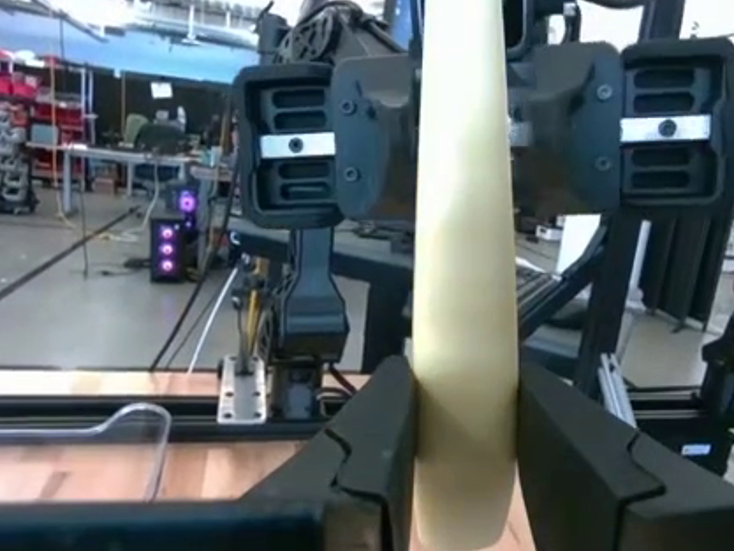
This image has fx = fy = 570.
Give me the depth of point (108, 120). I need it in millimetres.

The depth is 4871 mm.

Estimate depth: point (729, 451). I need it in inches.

Approximately 29 in.

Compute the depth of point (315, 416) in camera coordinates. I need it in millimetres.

638 mm, roughly.

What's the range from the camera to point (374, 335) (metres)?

That's 1.00 m.

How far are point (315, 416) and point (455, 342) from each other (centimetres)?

My estimate is 56 cm.

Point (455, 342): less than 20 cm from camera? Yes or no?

yes

